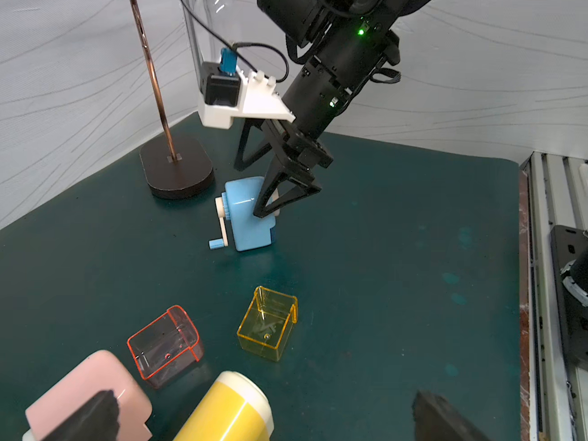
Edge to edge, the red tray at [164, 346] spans 7 cm.
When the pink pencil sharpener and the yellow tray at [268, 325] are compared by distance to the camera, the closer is the pink pencil sharpener.
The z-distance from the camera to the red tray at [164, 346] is 32 cm.
